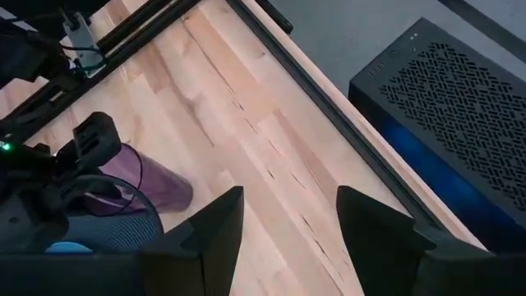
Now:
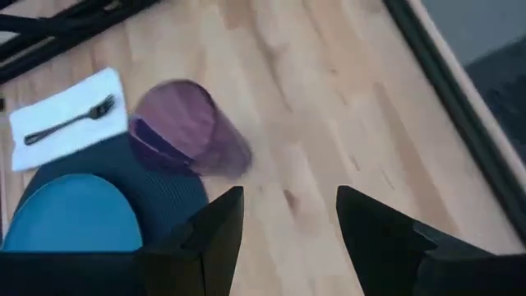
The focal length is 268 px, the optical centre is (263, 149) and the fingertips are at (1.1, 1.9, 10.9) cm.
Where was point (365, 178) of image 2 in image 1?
[280, 184]
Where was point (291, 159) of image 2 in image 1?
[222, 184]
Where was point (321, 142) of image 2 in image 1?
[242, 164]
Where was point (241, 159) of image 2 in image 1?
[180, 195]
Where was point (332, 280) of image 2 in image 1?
[276, 279]
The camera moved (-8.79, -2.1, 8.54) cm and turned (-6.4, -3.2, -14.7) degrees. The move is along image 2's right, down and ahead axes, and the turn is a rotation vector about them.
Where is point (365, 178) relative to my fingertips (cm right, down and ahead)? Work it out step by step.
Match in image 1: (280, 184)
Lens distortion: small
Without the rotation = (280, 184) rotated by (6.4, 3.2, 14.7) degrees = (289, 159)
Parallax in x = 289 − 365 = -76 px
Pixels from centre = 289 − 263 = 26 px
Depth = (focal length × move right − pixels from centre × move ahead) / parallax = (268 × (-8.79) − 26 × 8.54) / (-76) = (-2355.72 − 222.04) / (-76) = -2577.76 / (-76) = 33.9 cm
Right of the camera = (x − centre x) × depth / focal length = (365 − 263) × 33.9 / 268 = 12.9 cm
Down from the camera = (y − centre y) × depth / focal length = (178 − 149) × 33.9 / 268 = 3.7 cm
From the fingertips = (right, down, depth) − fingertips = (12.9, 3.7, 33.9) − (1.1, 1.9, 10.9) = (11.8, 1.8, 23.0) cm
If I closed now, would that point be between the fingertips? no
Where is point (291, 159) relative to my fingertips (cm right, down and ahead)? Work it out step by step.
Match in image 1: (222, 184)
Lens distortion: small
Without the rotation = (222, 184) rotated by (6.4, 3.2, 14.7) degrees = (234, 145)
Parallax in x = 234 − 291 = -57 px
Pixels from centre = 234 − 263 = -29 px
Depth = (focal length × move right − pixels from centre × move ahead) / parallax = (268 × (-8.79) − (-29) × 8.54) / (-57) = (-2355.72 − (-247.66)) / (-57) = -2108.06 / (-57) = 37.0 cm
Right of the camera = (x − centre x) × depth / focal length = (291 − 263) × 37.0 / 268 = 3.9 cm
Down from the camera = (y − centre y) × depth / focal length = (159 − 149) × 37.0 / 268 = 1.4 cm
From the fingertips = (right, down, depth) − fingertips = (3.9, 1.4, 37.0) − (1.1, 1.9, 10.9) = (2.8, -0.5, 26.1) cm
If I closed now, would that point be between the fingertips? no
